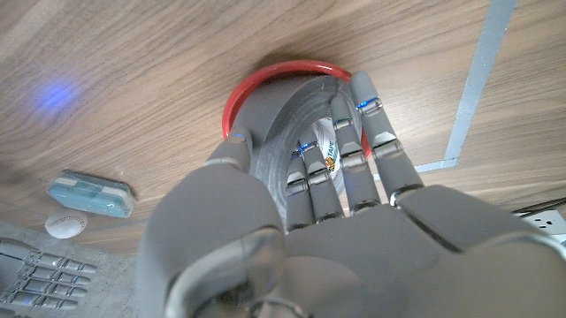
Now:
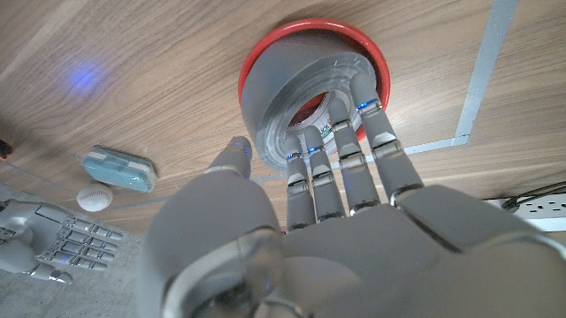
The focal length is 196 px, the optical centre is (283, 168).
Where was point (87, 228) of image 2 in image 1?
[54, 262]
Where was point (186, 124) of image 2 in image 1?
[164, 148]
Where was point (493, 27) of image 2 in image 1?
[479, 59]
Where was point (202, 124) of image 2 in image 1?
[182, 148]
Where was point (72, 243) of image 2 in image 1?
[37, 280]
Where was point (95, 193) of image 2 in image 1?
[66, 218]
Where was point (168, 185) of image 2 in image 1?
[149, 208]
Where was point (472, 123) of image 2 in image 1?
[460, 147]
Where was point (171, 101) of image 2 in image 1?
[146, 126]
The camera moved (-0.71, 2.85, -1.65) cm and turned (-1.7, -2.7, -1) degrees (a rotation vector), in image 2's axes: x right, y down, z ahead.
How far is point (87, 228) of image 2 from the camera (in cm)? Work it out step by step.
In image 1: (54, 262)
Lens distortion: small, but non-square pixels can throw off triangulation
Depth by eye ≈ 43.4 cm
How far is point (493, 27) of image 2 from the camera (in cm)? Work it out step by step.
In image 1: (479, 59)
Lens distortion: small, but non-square pixels can throw off triangulation
Depth by eye ≈ 19.1 cm
